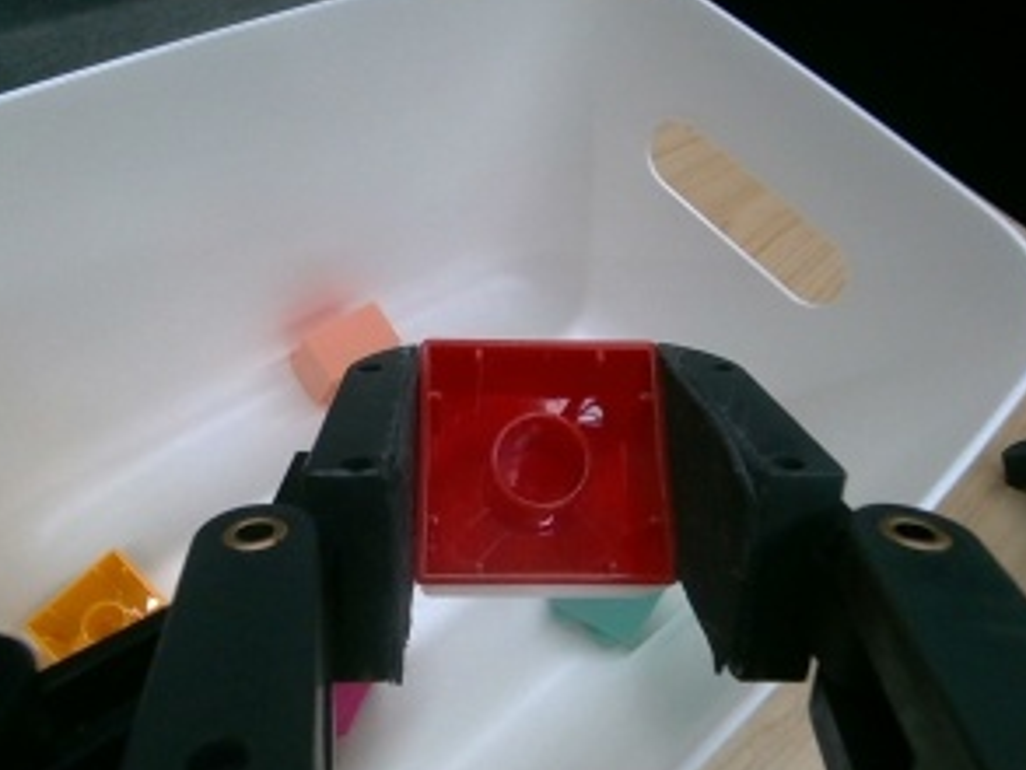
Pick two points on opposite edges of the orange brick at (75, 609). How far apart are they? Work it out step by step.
Real size ≈ 3.5 cm
Opposite edges: (30, 632), (146, 575)
Apparent size = sqrt((146 - 30)^2 + (632 - 575)^2) = 129 px
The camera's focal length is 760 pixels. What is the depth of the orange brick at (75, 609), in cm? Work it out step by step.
Depth = focal length * real size / apparent size = 760 * 3.5 / 129 = 20.6 cm
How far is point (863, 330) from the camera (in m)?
0.234
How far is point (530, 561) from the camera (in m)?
0.096
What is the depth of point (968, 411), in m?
0.182
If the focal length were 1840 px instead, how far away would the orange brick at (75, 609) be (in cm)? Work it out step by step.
Depth = focal length * real size / apparent size = 1840 * 3.5 / 129 = 49.9 cm
